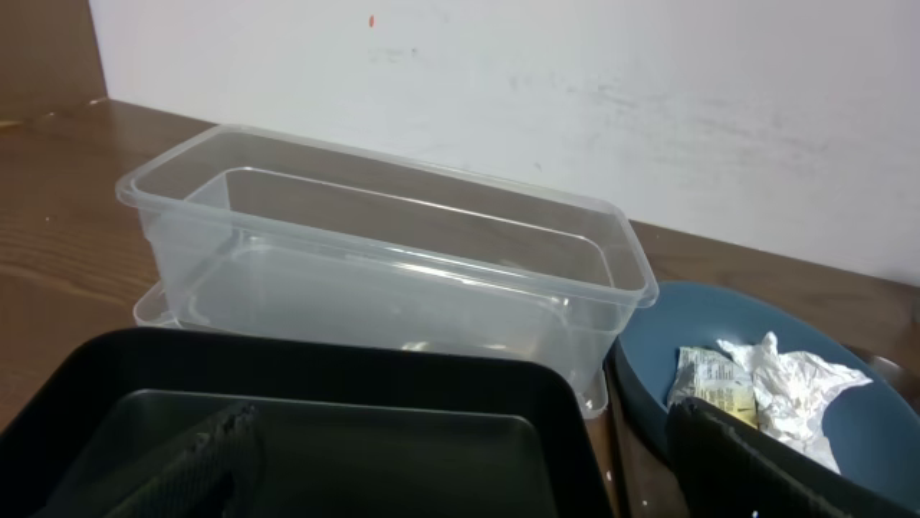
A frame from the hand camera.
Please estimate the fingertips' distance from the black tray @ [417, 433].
Roughly 7.8 in.
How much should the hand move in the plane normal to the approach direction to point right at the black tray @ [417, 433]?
Left: 1.1 in / down: 5.7 in.
